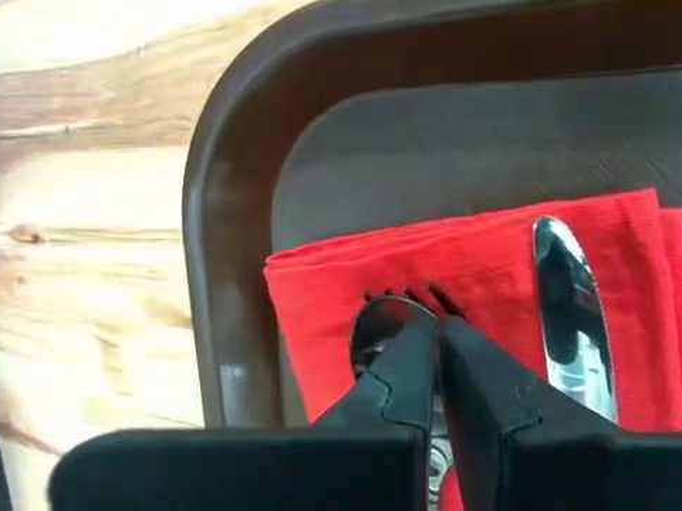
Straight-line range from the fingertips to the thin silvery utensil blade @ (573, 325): 3 cm.
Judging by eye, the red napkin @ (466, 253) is 12 cm from the camera.
